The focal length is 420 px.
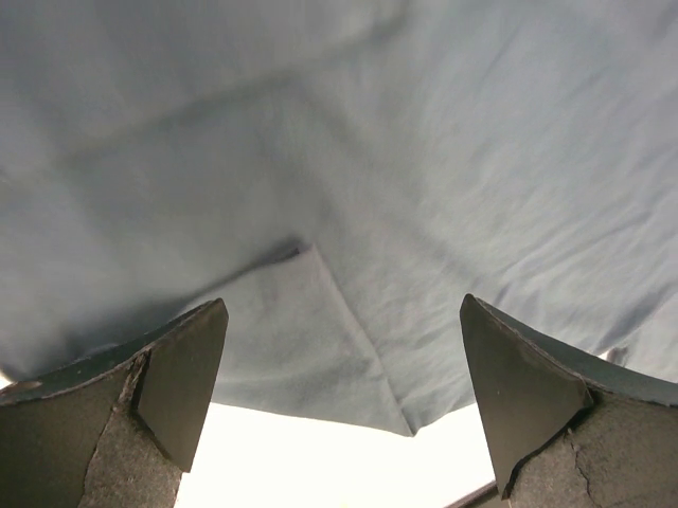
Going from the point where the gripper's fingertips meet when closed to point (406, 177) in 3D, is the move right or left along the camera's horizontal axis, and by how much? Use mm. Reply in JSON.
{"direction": "right", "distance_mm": 31}

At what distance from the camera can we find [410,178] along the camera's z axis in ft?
0.664

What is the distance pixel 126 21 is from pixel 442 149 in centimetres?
13.9

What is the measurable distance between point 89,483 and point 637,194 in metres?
0.313

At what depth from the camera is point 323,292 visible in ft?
0.700

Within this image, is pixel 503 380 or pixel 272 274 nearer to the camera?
pixel 503 380

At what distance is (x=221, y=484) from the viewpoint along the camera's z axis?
257 mm

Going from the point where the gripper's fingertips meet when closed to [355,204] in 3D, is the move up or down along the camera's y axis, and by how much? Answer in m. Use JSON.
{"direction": "up", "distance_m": 0.043}

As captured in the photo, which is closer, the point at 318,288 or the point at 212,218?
the point at 212,218

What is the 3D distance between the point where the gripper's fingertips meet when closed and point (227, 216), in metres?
0.068

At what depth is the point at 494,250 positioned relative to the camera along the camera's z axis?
0.245 m

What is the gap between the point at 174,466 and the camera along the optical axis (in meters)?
0.104

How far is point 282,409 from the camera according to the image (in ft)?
0.793

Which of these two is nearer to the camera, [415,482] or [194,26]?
[194,26]

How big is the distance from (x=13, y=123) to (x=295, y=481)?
0.840 ft

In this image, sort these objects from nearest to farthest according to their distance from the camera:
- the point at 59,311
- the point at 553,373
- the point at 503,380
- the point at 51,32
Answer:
the point at 553,373, the point at 503,380, the point at 51,32, the point at 59,311

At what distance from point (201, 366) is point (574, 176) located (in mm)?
226

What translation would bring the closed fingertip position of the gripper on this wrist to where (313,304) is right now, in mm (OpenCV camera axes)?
(-15, 6, 65)

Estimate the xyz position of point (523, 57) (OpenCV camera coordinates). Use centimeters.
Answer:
(8.4, -9.3, 19.4)

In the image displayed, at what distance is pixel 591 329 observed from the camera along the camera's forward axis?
32.2 cm

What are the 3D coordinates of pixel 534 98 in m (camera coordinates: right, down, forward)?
(0.095, -0.078, 0.206)

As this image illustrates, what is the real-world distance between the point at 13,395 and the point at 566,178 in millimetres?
259

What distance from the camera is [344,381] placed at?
0.818 feet

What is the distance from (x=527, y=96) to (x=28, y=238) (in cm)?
22.8

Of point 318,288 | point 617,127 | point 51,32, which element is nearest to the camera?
point 51,32

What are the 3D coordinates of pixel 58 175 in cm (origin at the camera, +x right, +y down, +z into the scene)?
(-10.5, -3.0, 15.1)

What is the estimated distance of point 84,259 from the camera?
167mm
